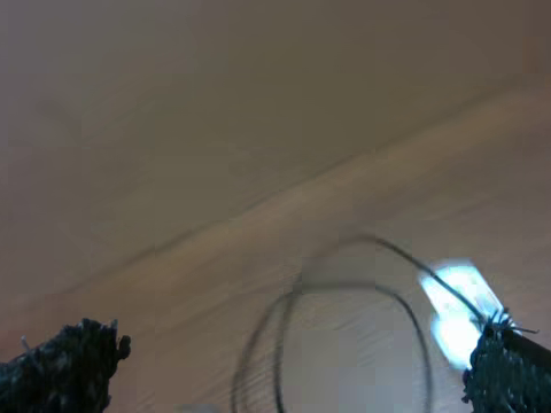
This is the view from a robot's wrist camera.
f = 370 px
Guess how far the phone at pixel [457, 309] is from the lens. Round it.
The distance from the camera to the phone at pixel [457, 309] is 16 in.

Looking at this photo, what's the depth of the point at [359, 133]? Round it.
The point at [359, 133] appears at a camera distance of 23 in.

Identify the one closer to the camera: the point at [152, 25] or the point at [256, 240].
Of the point at [152, 25] and the point at [256, 240], the one in front from the camera's view is the point at [152, 25].

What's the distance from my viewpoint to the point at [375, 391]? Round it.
The estimated depth of the point at [375, 391] from the camera is 16 in.

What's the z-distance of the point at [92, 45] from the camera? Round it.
The distance between the lens and the point at [92, 45] is 17 in.

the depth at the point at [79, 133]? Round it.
From the viewpoint of this photo, the point at [79, 133] is 20 in away.

